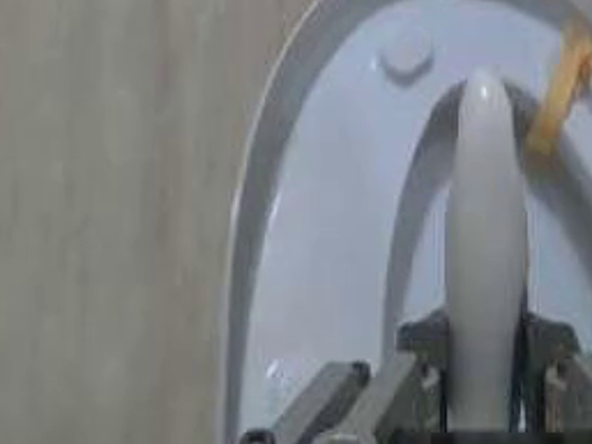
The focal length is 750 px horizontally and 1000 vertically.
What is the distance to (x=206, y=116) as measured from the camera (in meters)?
0.727

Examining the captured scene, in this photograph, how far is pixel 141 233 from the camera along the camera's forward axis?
27.44 inches

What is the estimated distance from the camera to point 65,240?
683 millimetres

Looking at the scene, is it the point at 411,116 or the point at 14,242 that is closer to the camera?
the point at 411,116

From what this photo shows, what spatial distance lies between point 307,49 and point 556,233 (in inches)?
8.35

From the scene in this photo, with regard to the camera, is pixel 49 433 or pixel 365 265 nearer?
pixel 365 265

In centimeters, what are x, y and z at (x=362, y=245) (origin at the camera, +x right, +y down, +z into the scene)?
(4.1, 1.1, 46.5)

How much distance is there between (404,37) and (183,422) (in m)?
0.317

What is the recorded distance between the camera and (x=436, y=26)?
1.751ft

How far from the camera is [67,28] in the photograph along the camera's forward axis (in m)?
0.713

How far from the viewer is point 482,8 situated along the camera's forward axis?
554 mm

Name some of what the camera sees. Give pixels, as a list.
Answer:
- handle [484, 219]

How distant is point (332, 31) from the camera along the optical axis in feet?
1.750

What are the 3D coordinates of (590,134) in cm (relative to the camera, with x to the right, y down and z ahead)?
(21.7, -4.6, 52.4)

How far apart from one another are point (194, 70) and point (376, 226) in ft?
1.041

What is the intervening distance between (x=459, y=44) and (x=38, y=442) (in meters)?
0.403

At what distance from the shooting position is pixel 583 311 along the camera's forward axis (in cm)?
52.8
